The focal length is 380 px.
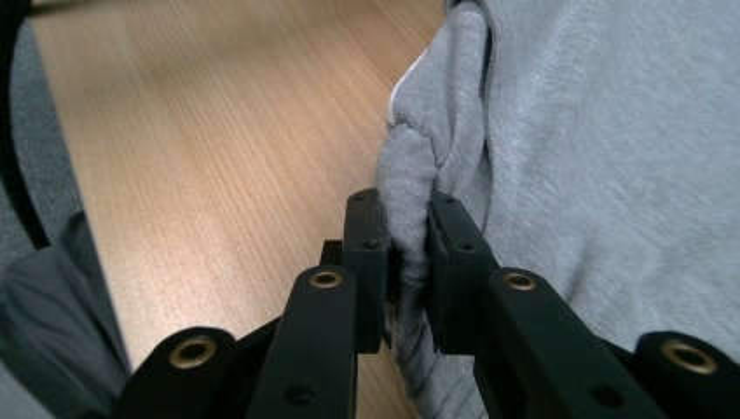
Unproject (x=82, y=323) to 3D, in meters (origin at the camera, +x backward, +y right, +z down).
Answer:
(-0.173, -0.132, 0.053)

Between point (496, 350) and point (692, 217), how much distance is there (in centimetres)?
12.2

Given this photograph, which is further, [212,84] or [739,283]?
[212,84]

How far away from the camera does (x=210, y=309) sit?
0.121 meters

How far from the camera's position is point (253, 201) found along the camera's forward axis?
0.457ft

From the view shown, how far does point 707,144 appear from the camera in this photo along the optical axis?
0.164 meters

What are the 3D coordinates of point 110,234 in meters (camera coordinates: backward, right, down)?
(-0.130, -0.089, 0.009)

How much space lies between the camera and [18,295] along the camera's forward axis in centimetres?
17.5

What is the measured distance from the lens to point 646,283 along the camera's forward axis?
12.0cm

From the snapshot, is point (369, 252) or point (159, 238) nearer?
point (369, 252)

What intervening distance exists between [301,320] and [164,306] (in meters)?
0.081

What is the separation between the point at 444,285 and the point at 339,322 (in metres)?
0.028

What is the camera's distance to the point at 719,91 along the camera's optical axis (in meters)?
0.175

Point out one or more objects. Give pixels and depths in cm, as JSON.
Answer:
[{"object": "gathered waistband", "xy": [419, 156], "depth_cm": 11.1}]

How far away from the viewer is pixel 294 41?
7.09 inches

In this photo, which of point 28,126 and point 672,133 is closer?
point 672,133

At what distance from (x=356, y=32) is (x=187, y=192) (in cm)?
11.1

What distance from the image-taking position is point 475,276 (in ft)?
0.251
